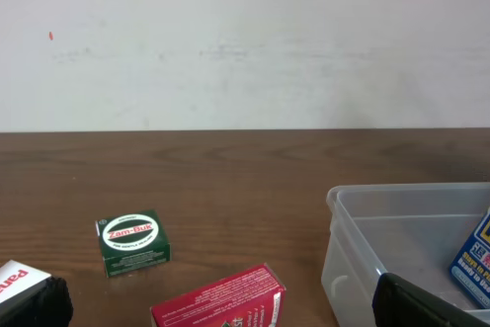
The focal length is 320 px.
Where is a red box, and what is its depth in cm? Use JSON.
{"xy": [217, 321], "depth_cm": 19.5}
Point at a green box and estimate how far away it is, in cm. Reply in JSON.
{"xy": [134, 243], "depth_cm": 31.3}
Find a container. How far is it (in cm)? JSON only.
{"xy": [404, 223], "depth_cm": 28.8}
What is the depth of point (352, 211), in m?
0.274
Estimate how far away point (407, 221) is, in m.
0.288
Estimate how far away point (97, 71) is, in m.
0.550
